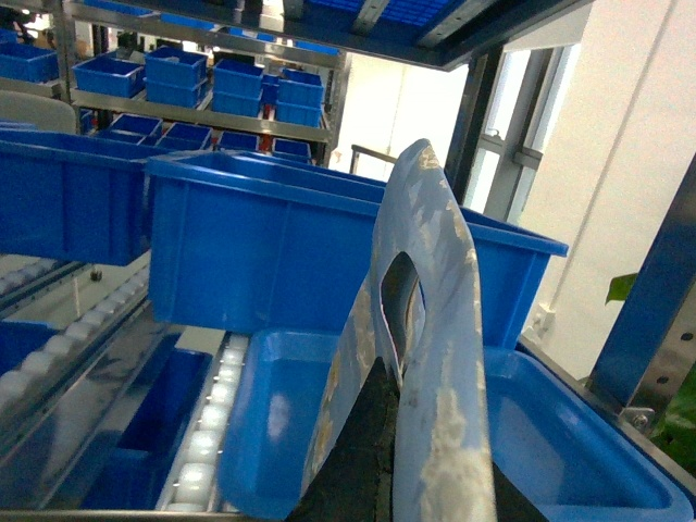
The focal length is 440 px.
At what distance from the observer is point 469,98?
0.91 meters

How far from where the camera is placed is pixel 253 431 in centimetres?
32.6

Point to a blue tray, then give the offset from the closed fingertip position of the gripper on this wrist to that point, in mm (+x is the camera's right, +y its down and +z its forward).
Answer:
(566, 436), offset (186, 135, 309)

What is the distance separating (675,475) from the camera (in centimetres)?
35.9

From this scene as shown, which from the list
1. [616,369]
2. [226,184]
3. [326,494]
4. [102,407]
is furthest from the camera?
[616,369]

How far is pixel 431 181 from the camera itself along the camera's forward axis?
8.9 cm

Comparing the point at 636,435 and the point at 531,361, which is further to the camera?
the point at 531,361

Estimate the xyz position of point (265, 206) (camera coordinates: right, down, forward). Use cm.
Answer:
(-8.7, -6.0, 40.8)

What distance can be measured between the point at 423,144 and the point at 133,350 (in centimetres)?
39.0

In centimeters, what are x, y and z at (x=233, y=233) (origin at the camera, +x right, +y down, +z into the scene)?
(-11.9, -3.5, 41.1)

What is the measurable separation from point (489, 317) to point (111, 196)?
0.55 metres

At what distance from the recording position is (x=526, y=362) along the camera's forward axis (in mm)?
497

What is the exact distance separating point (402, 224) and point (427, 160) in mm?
17

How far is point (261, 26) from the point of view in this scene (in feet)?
2.91

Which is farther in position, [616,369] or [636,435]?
[616,369]

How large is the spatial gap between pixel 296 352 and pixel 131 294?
292 millimetres

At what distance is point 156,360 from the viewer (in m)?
0.40

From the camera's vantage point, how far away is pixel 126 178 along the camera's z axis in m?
0.62
